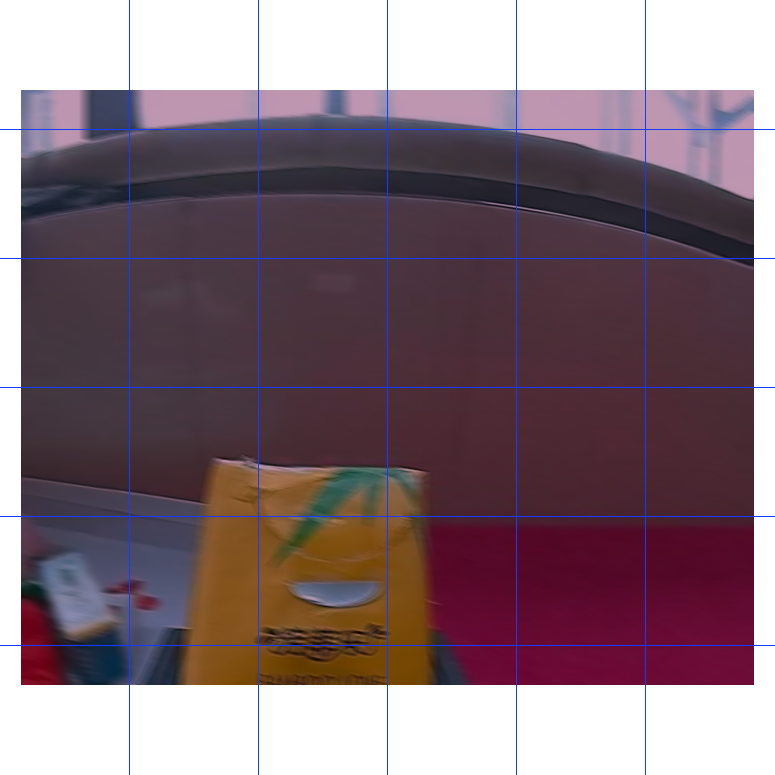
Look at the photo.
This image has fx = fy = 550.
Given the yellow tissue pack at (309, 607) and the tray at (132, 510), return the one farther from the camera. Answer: tray
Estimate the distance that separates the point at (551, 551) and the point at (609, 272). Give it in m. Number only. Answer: 0.216
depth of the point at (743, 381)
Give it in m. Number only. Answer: 0.412
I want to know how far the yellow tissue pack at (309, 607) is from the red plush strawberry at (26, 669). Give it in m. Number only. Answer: 0.171
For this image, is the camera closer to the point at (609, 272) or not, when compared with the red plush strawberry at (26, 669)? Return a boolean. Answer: false
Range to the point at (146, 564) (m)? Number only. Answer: 0.339
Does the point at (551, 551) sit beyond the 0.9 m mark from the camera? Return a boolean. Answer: false
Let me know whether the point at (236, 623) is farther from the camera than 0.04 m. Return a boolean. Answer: true
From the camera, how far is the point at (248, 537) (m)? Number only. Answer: 0.105
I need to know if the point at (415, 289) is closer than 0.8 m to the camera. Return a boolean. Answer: true
